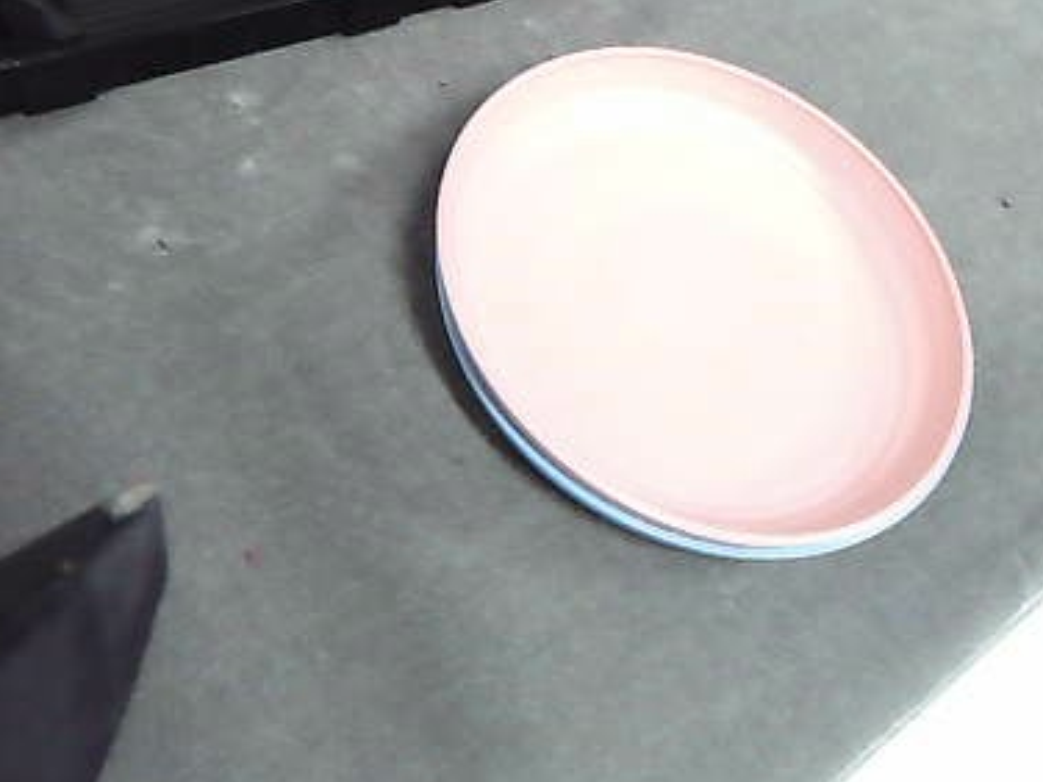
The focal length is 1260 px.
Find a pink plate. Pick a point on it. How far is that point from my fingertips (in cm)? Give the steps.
Where the fingertips would meet: at (649, 517), depth ≈ 12.3 cm
Pink plate: at (703, 298), depth ≈ 46.4 cm
Ahead = object depth − fingertip depth = 46.4 − 12.3 = 34.1 cm
Right of the fingertips ≈ 2.3 cm
Down from the fingertips ≈ 0.1 cm
Total distance = √(ahead² + right² + down²) = √(34.1² + 2.3² + 0.1²) = 34.2 cm
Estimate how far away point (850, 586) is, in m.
0.42
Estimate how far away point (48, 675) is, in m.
0.10
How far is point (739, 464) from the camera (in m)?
0.43
